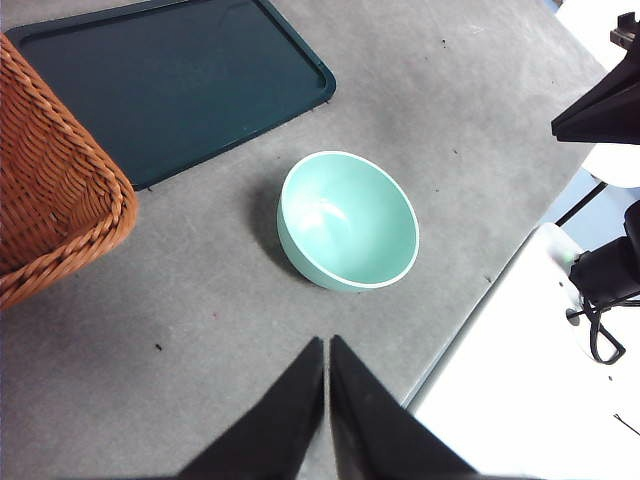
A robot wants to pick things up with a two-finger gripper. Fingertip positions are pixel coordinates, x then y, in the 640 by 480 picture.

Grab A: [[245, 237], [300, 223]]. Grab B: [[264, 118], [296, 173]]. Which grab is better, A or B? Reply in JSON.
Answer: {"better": "A", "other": "finger_hits_object"}

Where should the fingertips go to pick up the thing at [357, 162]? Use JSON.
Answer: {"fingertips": [[297, 150], [330, 207]]}

